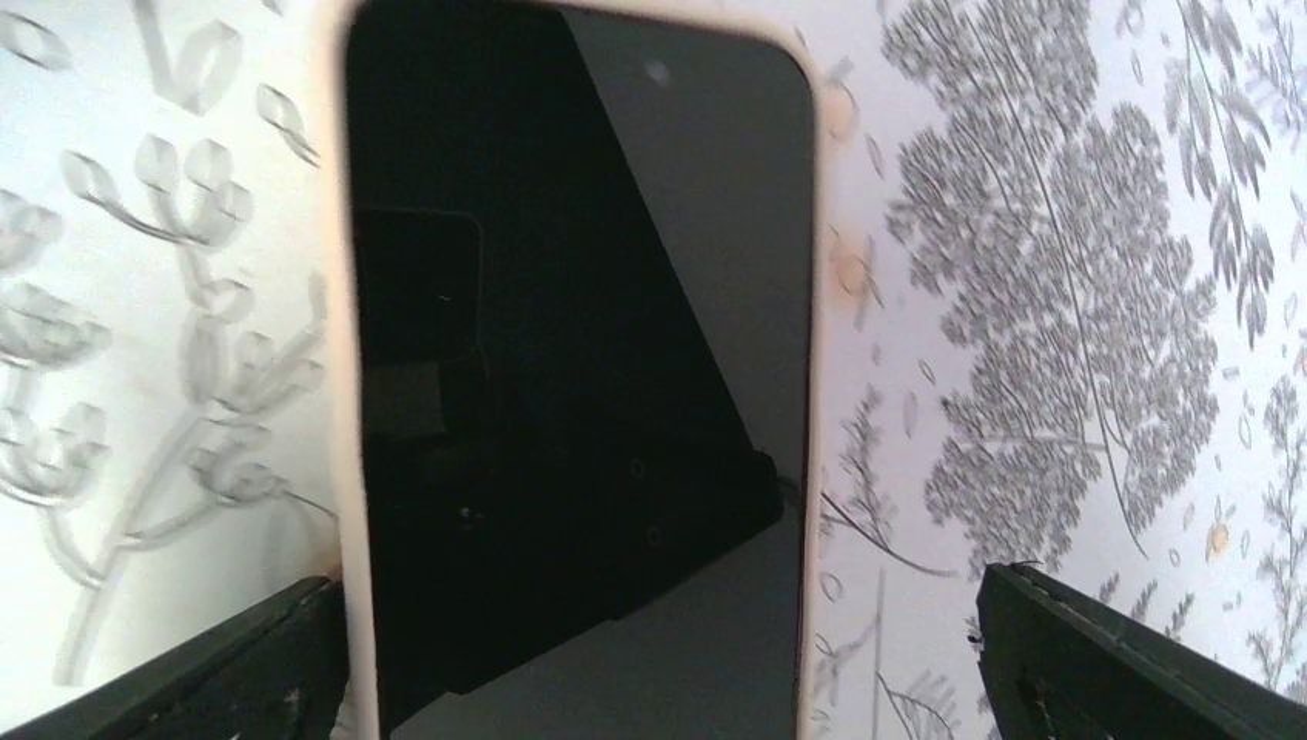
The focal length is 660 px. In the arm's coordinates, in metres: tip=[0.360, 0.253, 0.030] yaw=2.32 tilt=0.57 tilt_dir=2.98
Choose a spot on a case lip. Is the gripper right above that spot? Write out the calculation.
Case lip: at (342, 389)
Spot straight below the gripper: (618, 563)
Error right in the picture ≈ -0.041 m
Error up in the picture ≈ 0.032 m
Picture right, in the arm's axes = (cos(yaw), sin(yaw)) = (cos(2.32), sin(2.32)) = (-0.681, 0.732)
Picture up, in the arm's axes = (-sin(yaw), cos(yaw)) = (-0.732, -0.681)
Move = error right × picture right + error up × picture up = -0.041 × (-0.681, 0.732) + 0.032 × (-0.732, -0.681) = (0.004, -0.052) m
Goal = tip + move = (0.360, 0.253) + (0.004, -0.052) = (0.364, 0.201) m
Distance to move = √(0.004² + (-0.052)²) = 0.052 m
Lined up (within 0.02 m)? 0.052 ≥ 0.02, so no
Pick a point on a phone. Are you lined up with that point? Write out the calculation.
Phone: at (574, 216)
Spot straight below the gripper: (618, 563)
Error right in the picture ≈ -0.007 m
Error up in the picture ≈ 0.057 m
Picture right, in the arm's axes = (cos(yaw), sin(yaw)) = (cos(2.32), sin(2.32)) = (-0.681, 0.732)
Picture up, in the arm's axes = (-sin(yaw), cos(yaw)) = (-0.732, -0.681)
Move = error right × picture right + error up × picture up = -0.007 × (-0.681, 0.732) + 0.057 × (-0.732, -0.681) = (-0.037, -0.044) m
Goal = tip + move = (0.360, 0.253) + (-0.037, -0.044) = (0.323, 0.209) m
Distance to move = √((-0.037)² + (-0.044)²) = 0.057 m
Lined up (within 0.02 m)? 0.057 ≥ 0.02, so no
